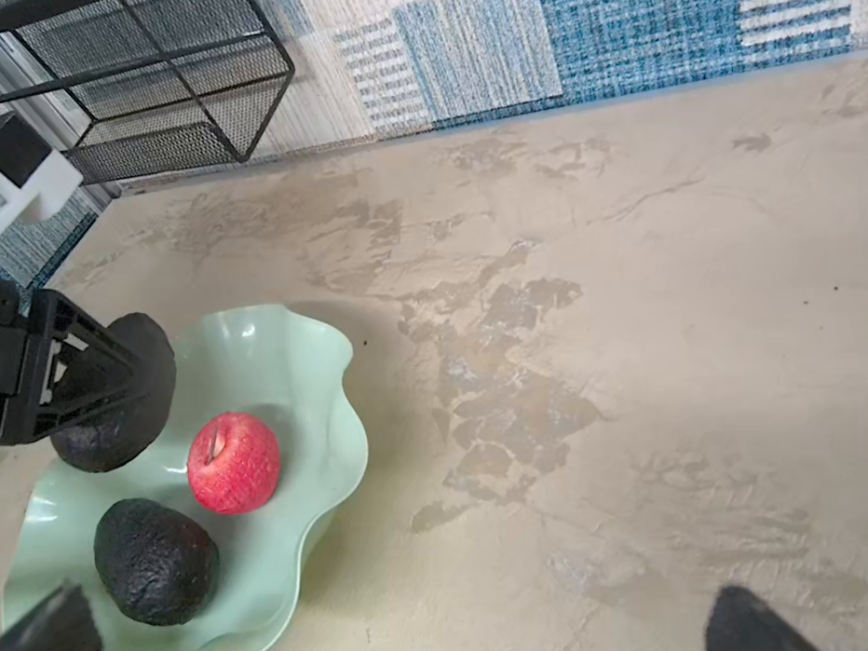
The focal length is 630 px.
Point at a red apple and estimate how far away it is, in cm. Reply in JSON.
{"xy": [234, 456], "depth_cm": 36.1}
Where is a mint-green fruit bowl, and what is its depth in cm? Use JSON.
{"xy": [258, 359], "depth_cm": 42.2}
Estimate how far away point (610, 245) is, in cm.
41.3
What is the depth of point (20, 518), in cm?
48.7
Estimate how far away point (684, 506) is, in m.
0.292
